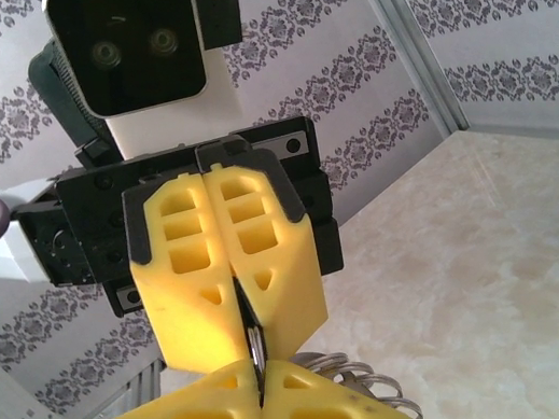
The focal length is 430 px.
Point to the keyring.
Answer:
[256,349]

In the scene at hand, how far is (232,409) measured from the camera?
6.9 cm

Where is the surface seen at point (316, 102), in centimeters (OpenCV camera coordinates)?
(6.5, -19.0, 76.9)

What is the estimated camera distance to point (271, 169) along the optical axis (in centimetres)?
13.9

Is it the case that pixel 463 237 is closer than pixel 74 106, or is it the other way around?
pixel 74 106

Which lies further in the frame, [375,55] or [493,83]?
[375,55]

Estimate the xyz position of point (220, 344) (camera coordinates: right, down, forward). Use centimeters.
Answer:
(-1.4, 3.2, 10.1)

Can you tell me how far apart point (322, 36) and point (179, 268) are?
2.332 ft

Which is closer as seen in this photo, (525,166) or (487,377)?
(487,377)

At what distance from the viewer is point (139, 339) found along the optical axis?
0.776 metres

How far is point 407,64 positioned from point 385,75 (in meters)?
0.047

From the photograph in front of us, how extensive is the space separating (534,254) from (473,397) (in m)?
0.181

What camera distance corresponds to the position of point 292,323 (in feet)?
0.349

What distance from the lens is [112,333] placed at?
2.488 ft

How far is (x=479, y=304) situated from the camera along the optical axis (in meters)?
0.459

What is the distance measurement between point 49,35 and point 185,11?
24.53 inches

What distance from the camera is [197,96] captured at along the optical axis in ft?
0.503

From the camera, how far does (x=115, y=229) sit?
158 millimetres
